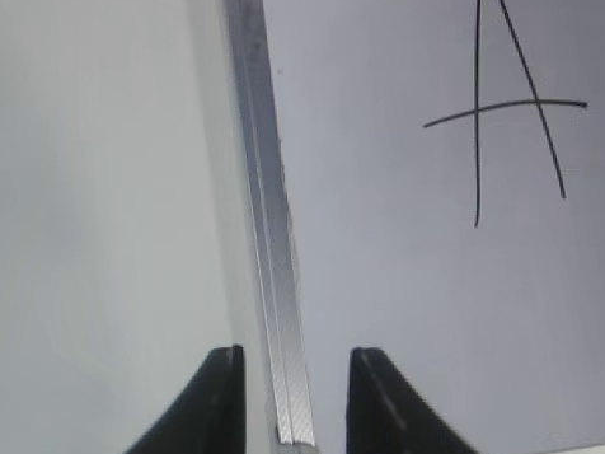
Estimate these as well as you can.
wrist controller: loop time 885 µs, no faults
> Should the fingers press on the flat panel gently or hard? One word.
Gently
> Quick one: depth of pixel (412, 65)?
13.4 in.
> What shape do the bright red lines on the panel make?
The lines are black, not red; they look like an A.
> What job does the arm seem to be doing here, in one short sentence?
It's probably writing on or wiping a whiteboard, though no pen or eraser is in view.
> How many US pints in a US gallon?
8 pints
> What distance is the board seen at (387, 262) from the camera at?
13.8 in.
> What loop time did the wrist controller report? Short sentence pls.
The wrist controller reported a loop time of 885 µs.
